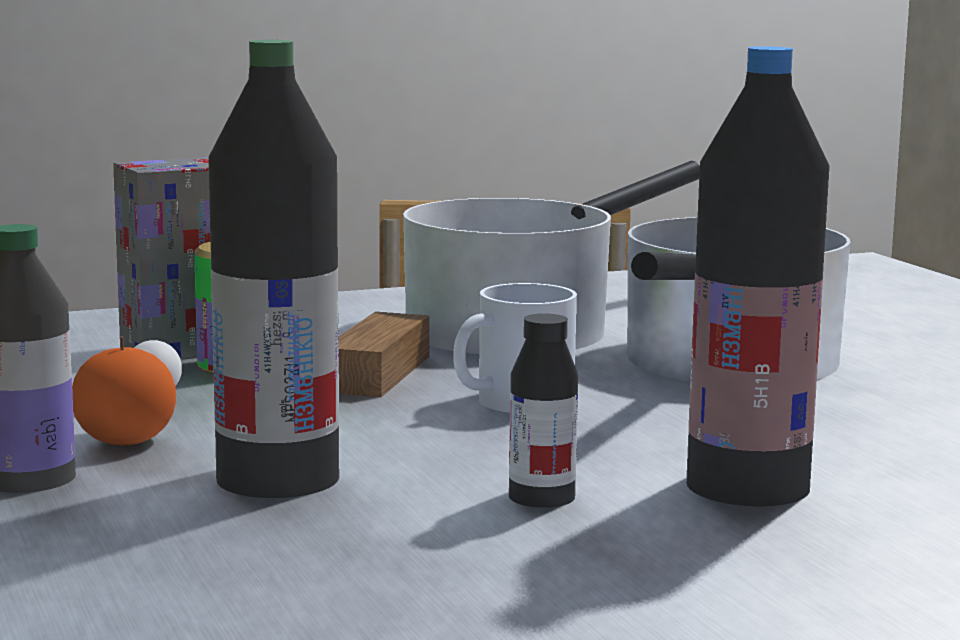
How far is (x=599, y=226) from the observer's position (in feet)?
5.25

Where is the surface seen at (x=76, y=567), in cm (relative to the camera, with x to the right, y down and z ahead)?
(-25.0, 15.3, 105.9)

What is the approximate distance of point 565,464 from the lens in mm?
1175

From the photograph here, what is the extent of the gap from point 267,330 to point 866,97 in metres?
2.85

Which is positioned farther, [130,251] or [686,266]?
[130,251]

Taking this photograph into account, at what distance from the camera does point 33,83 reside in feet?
12.56

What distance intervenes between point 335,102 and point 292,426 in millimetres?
2706

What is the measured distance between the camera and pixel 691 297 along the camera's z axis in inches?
58.35

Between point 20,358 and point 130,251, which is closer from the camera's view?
point 20,358

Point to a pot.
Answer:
(509, 258)

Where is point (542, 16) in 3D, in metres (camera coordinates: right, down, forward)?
(0.138, -0.668, 3.763)

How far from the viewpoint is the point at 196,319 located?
1.51 m

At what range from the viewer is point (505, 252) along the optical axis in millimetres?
1556

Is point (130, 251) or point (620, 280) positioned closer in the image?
point (130, 251)

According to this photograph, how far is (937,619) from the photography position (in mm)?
997

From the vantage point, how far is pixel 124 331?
157.1 cm

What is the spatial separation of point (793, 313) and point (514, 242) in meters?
0.44

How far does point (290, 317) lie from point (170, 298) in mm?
401
